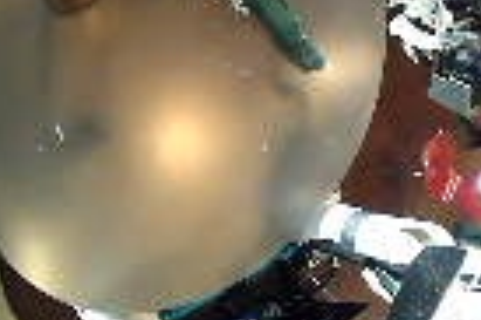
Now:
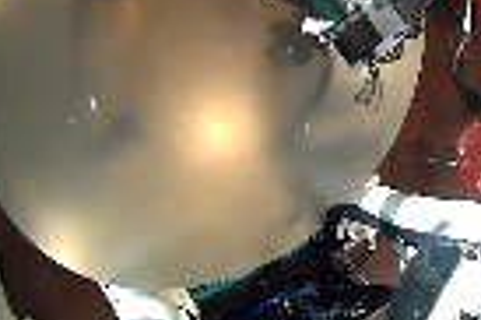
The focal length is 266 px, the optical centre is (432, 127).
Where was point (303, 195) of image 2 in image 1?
[264, 216]
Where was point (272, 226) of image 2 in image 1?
[243, 249]
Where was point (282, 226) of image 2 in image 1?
[253, 249]
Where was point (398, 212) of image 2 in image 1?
[362, 231]
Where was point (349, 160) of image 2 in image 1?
[309, 180]
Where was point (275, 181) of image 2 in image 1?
[235, 204]
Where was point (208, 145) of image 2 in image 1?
[169, 170]
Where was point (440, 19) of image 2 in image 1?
hidden
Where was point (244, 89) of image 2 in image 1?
[201, 113]
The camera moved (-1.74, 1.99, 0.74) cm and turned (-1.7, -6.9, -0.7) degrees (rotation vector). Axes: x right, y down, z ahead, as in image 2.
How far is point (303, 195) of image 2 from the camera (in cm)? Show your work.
Same point in image 1: (264, 216)
Lens distortion: too large to triangulate
Estimated depth ~ 39.5 cm
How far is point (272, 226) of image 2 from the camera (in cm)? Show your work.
Same point in image 1: (243, 249)
Lens distortion: too large to triangulate
Estimated depth ~ 35.0 cm
